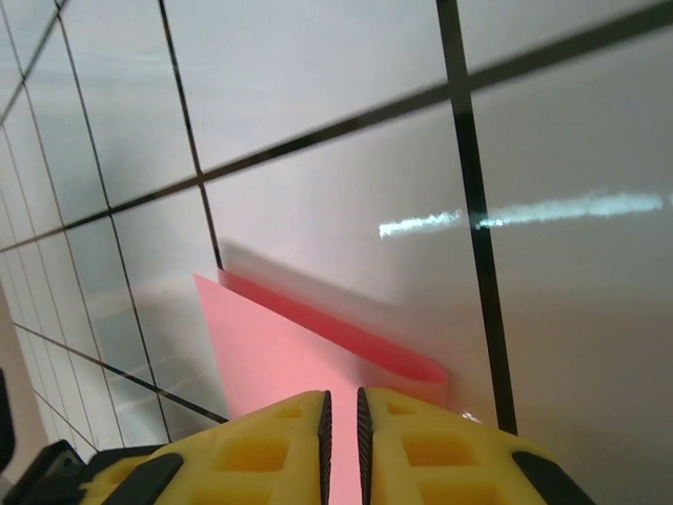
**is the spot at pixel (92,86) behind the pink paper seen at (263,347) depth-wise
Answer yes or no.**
yes

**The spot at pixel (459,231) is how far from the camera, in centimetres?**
8.3 cm

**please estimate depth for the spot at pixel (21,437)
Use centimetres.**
60.7 cm

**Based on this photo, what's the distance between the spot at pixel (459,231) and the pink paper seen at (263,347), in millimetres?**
86 mm

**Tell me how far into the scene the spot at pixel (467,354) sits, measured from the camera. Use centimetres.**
8.8 cm

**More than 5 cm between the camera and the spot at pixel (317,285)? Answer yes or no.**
yes

